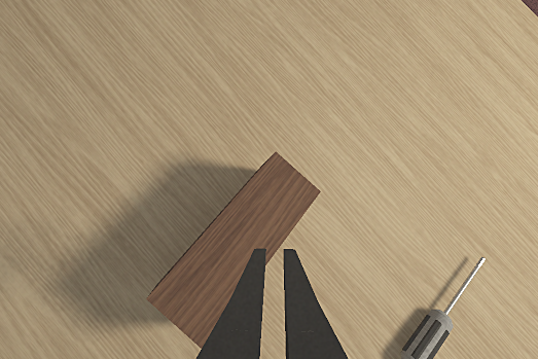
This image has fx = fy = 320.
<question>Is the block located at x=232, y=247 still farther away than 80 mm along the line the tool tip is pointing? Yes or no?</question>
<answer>no</answer>
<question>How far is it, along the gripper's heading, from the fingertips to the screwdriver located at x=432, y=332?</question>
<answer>Something like 8.2 cm.</answer>
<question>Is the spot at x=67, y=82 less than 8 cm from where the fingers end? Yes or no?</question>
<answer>no</answer>
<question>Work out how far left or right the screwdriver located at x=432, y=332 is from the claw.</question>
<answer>That's 11.6 cm to the right.</answer>
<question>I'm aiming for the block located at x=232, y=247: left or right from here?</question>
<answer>Left for the block located at x=232, y=247.</answer>
